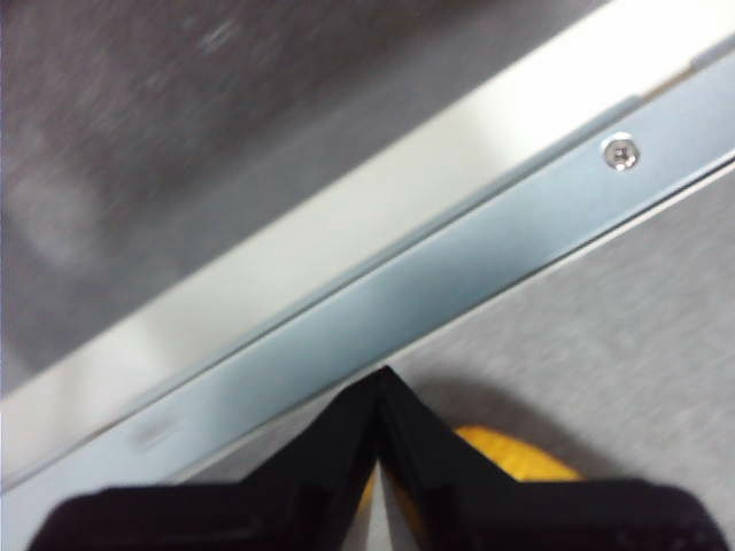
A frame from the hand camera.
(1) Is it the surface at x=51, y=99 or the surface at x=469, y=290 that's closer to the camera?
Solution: surface at x=469, y=290
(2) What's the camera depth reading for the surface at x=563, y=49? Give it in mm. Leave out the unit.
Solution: 124
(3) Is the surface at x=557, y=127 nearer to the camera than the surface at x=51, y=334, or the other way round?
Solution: surface at x=557, y=127
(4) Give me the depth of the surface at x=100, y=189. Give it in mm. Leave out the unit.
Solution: 194
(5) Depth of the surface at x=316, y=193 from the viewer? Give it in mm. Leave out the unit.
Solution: 186
